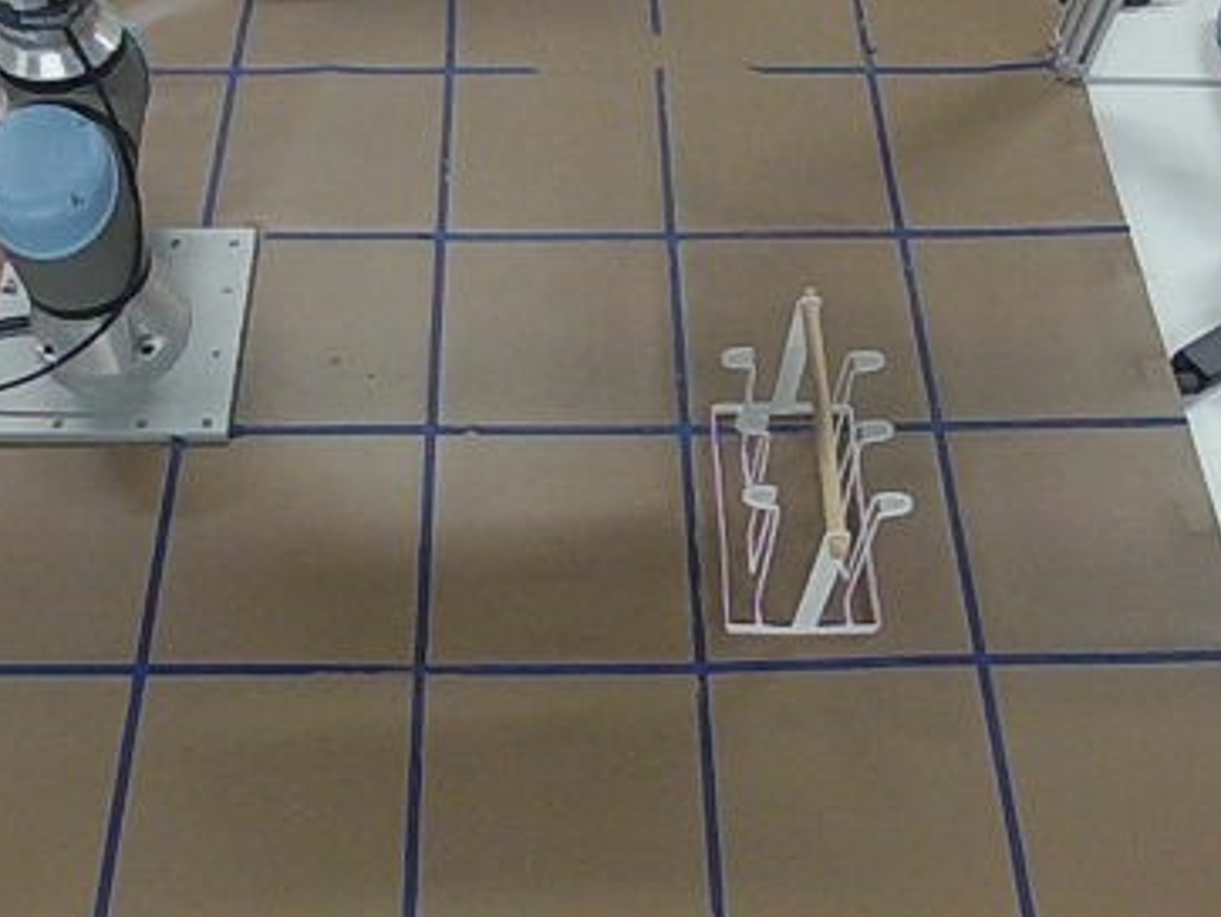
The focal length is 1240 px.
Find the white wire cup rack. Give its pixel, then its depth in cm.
(817, 500), 93.7 cm
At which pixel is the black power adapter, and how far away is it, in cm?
(1199, 365), 128.7 cm
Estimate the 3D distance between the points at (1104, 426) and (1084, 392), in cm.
4.0
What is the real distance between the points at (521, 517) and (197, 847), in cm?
39.2
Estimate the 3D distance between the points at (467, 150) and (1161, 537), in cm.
80.1
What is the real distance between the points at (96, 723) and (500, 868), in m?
0.361
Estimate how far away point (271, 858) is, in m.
0.986
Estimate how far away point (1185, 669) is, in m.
1.057
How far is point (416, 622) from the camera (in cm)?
108.8
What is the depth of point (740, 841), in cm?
99.2
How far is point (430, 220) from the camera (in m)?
1.312
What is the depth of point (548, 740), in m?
1.034
